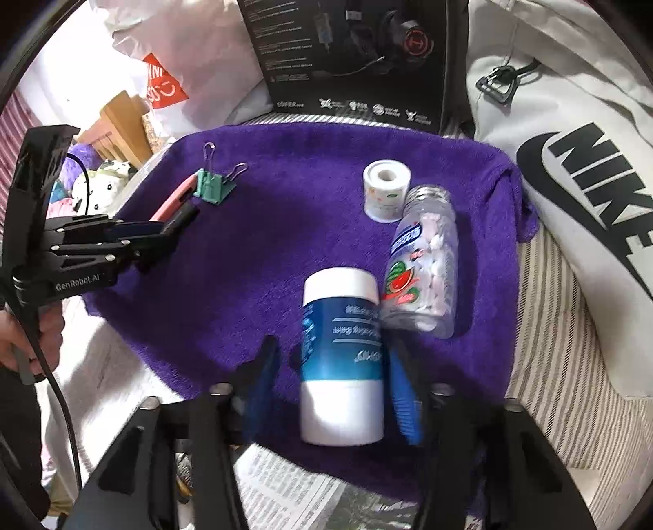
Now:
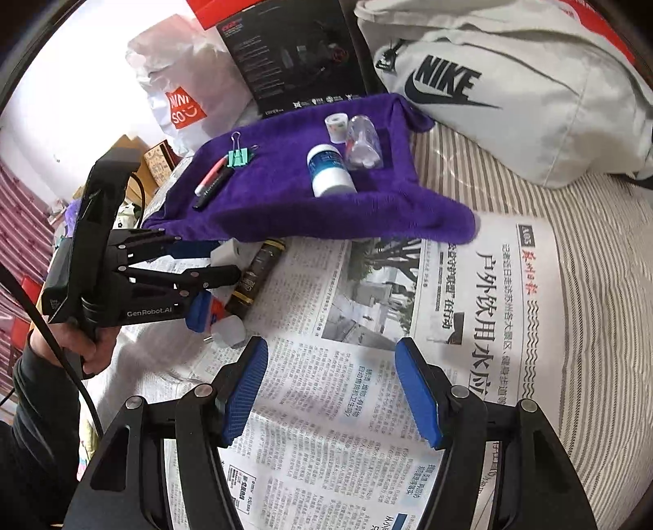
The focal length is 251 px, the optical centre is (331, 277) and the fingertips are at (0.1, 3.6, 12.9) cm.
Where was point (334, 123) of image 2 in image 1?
[381, 186]
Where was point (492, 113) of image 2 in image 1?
[648, 309]
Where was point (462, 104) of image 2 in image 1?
[612, 254]
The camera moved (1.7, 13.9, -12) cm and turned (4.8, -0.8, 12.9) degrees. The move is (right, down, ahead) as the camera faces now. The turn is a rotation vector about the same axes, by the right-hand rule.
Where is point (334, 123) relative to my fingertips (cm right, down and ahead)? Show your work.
Match in image 1: (381, 186)
Lens distortion: too large to triangulate
Depth by eye ≈ 26.0 cm
Right of the camera ≈ 0.2 cm
Down from the camera ≈ -18.4 cm
From the fingertips = (right, down, depth) - fingertips = (0.2, -18.4, 26.0) - (0.1, 3.6, 12.9) = (0.1, -22.0, 13.1) cm
Is that point where the fingertips would close? no
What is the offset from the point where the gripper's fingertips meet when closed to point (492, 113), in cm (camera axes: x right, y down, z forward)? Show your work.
Match in image 1: (648, 309)
Lens distortion: too large to triangulate
Depth by eye ≈ 16.4 cm
Right of the camera ≈ 15.3 cm
Down from the camera ≈ -15.7 cm
From the fingertips = (right, down, depth) - fingertips = (15.3, -15.7, 16.4) - (0.1, 3.6, 12.9) = (15.2, -19.3, 3.5) cm
Is that point where the fingertips would close? no
